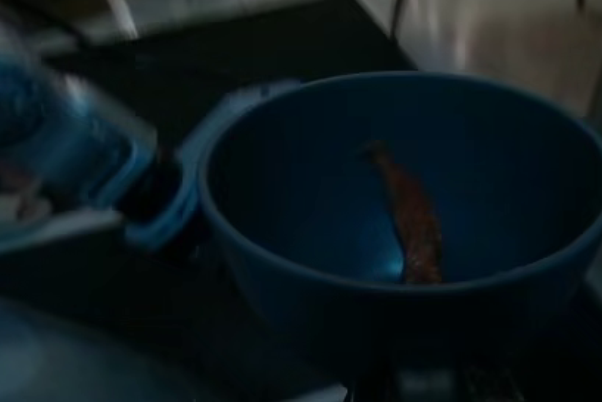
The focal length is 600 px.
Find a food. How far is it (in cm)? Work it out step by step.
Position in the image: (415, 214)
Edges: (393, 216), (431, 206)
Size in the image = √((431 - 393)² + (216 - 206)²) = 39 px
Physical size ≈ 1.0 cm
Depth = focal length · physical size / size in the image = 600 · 1.0 / 39 = 15.4 cm
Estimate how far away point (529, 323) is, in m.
0.11
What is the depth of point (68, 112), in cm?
35.0
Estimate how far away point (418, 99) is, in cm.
16.4
